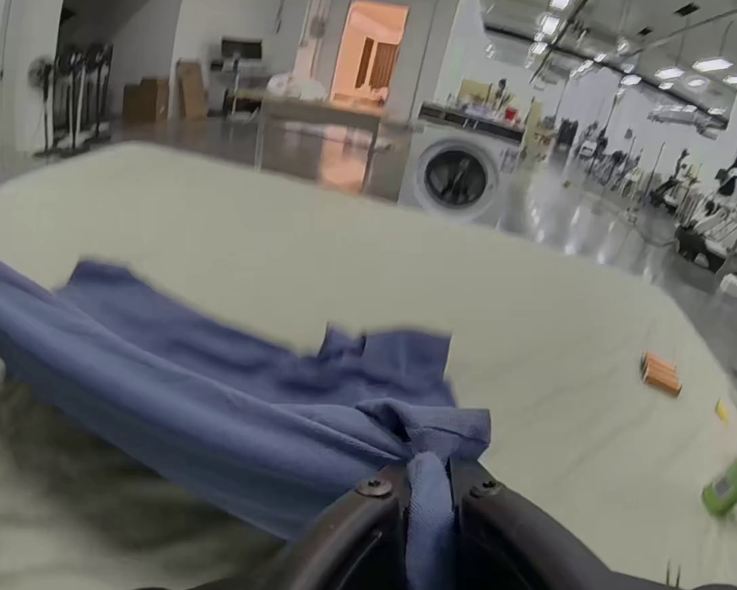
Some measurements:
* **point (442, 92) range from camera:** 20.6 ft
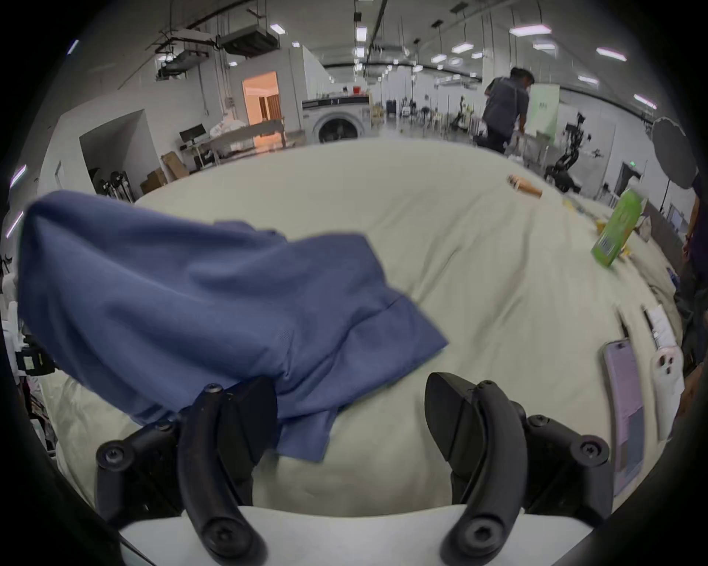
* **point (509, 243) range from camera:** 0.7 ft
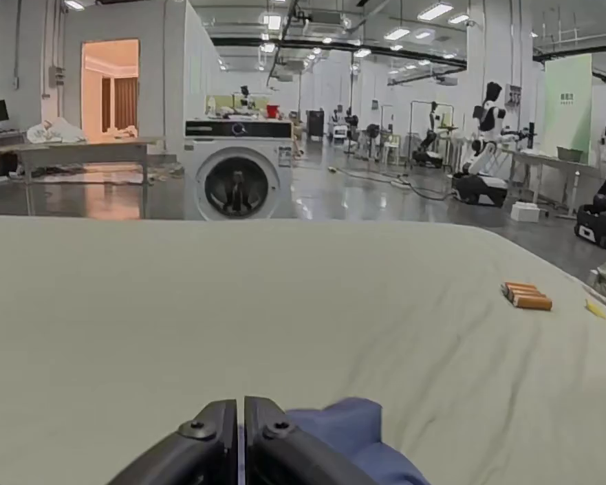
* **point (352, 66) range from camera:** 24.6 ft
